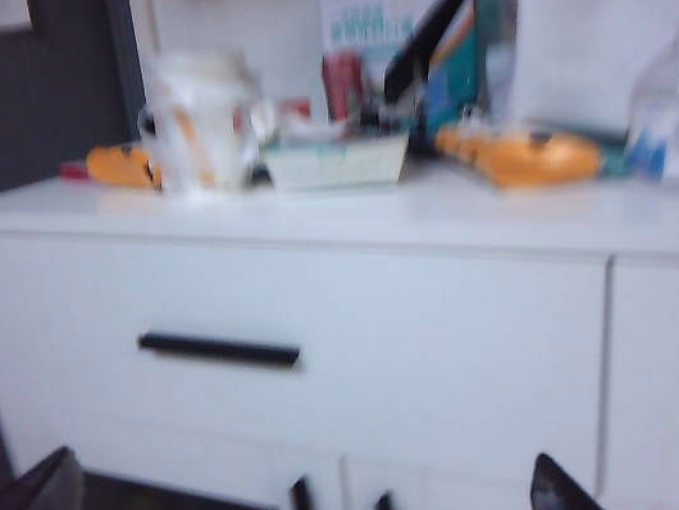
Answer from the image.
What left-right shift would put the TCP in line with the handle at x=163, y=342 in cm? Reply in plain English.
Maybe 16.0 cm left.
Where along the depth axis is the handle at x=163, y=342, counting from the camera in cm? Reply in plain English.
Approximately 49.6 cm.
